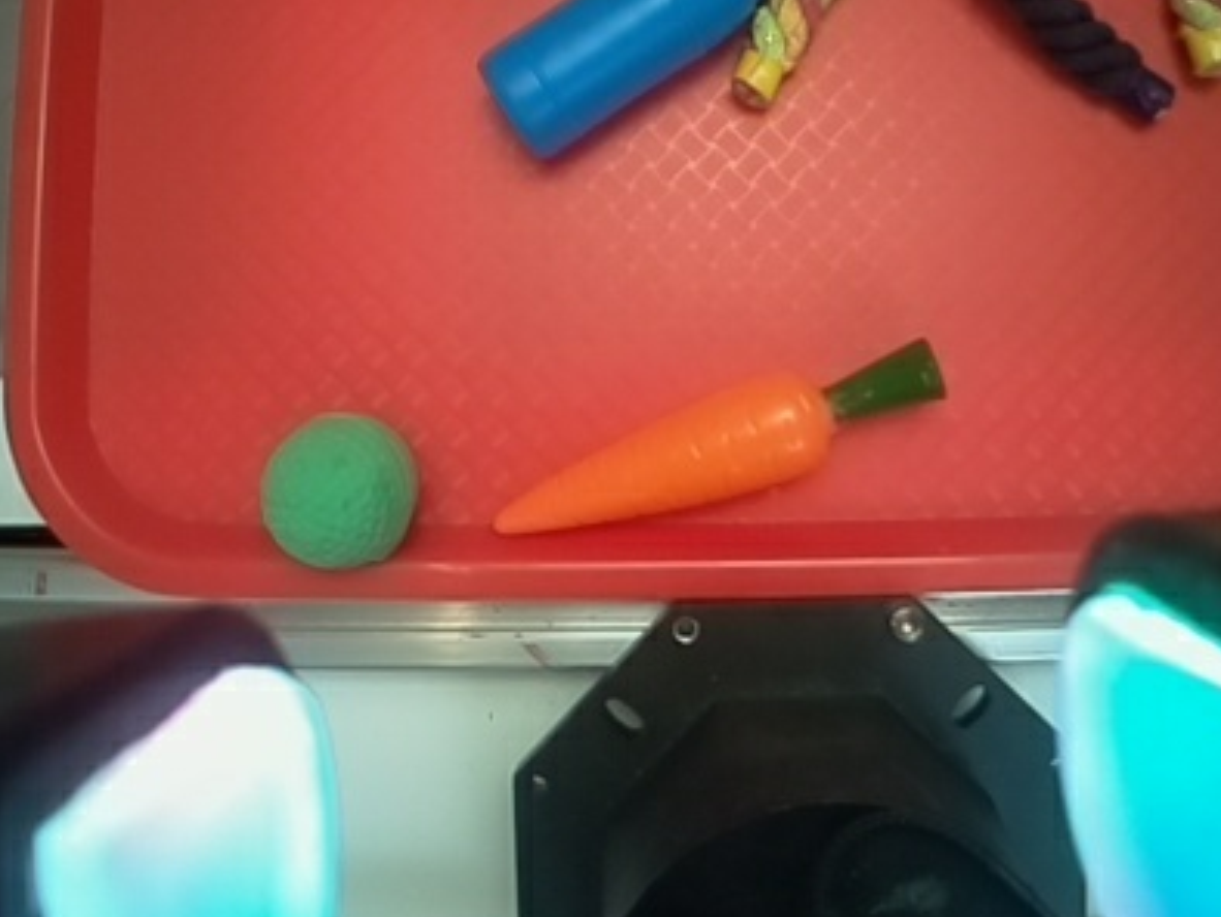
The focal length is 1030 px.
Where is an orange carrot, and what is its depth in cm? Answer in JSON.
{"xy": [695, 453], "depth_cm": 26.1}
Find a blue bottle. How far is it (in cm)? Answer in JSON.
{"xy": [655, 23], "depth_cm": 25.9}
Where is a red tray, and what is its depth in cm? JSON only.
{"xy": [233, 168], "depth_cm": 28.1}
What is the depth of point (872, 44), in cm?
29.0
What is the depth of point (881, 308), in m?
0.28
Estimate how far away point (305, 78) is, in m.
0.28
